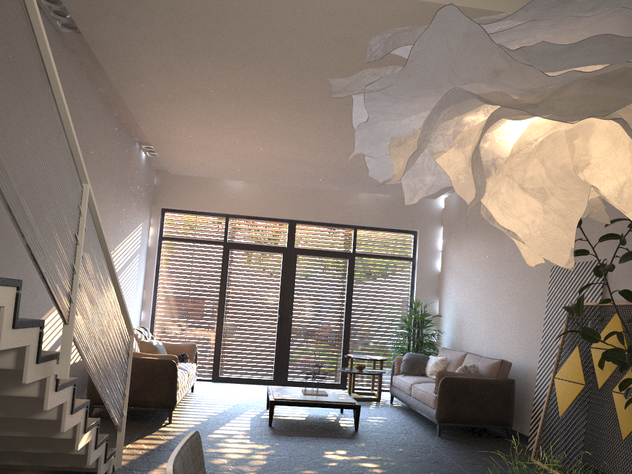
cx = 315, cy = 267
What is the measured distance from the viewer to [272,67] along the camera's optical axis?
15.7 ft

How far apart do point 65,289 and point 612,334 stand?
3.75 metres

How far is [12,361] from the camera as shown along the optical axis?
2.44 metres

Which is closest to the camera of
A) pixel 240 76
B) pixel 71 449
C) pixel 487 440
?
pixel 71 449

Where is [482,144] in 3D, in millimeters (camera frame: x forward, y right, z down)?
(1403, 427, -316)

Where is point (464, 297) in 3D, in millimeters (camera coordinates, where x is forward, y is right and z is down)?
(8613, 2339, 484)

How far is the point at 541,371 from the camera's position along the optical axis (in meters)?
5.94

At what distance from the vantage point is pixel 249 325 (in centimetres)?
955

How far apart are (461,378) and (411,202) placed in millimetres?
5153

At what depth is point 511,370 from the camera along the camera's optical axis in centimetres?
689

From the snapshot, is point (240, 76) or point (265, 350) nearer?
point (240, 76)

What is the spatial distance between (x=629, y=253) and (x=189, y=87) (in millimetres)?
4132

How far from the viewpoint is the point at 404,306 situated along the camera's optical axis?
9.89 metres

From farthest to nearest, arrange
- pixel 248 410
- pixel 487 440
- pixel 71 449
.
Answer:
pixel 248 410, pixel 487 440, pixel 71 449

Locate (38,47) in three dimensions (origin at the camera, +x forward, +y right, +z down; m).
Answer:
(2.12, -1.07, -0.85)

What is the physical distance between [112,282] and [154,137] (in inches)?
162

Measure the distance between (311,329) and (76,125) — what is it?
5.48m

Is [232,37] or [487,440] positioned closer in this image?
[232,37]

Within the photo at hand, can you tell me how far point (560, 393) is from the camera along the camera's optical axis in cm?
530

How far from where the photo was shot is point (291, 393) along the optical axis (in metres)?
6.65

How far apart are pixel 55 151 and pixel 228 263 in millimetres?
7162

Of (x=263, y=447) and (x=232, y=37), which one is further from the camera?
(x=263, y=447)

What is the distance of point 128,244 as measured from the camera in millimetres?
7872
